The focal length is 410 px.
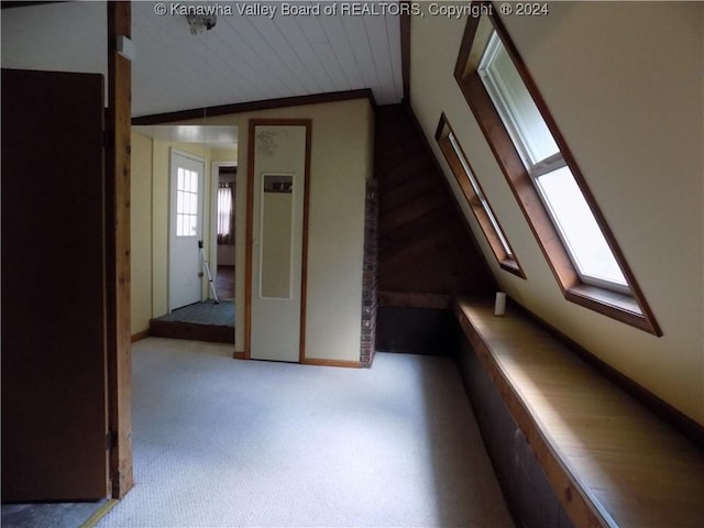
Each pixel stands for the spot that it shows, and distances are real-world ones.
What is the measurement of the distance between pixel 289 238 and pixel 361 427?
1.93 metres

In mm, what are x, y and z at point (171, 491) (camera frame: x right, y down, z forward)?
(-910, 1143, 2051)

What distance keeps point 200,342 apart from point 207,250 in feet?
5.59

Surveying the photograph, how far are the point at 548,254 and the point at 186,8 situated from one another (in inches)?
89.5

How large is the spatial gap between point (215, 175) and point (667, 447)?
226 inches

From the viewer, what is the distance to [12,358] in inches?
74.0

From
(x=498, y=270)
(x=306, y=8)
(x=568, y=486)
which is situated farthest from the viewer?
(x=498, y=270)

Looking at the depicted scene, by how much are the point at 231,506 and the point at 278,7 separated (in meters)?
2.58

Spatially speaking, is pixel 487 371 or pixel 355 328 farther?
pixel 355 328

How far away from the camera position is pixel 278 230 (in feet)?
13.1

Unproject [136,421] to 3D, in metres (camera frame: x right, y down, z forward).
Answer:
(-1.45, 1.06, 2.75)

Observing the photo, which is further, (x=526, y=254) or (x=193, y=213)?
(x=193, y=213)

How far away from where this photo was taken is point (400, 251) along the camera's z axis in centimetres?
448

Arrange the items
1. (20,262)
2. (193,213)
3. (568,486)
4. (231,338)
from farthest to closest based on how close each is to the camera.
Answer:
1. (193,213)
2. (231,338)
3. (20,262)
4. (568,486)

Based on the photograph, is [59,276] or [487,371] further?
[487,371]

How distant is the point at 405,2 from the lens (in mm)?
2199

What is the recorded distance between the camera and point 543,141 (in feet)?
6.13

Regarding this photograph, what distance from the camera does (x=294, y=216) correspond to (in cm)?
395

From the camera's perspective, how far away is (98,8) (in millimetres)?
2170

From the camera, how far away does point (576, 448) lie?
1.26m

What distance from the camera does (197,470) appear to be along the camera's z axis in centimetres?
224

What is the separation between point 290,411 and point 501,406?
1482 millimetres

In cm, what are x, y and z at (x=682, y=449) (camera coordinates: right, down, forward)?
(101, 57, 124)
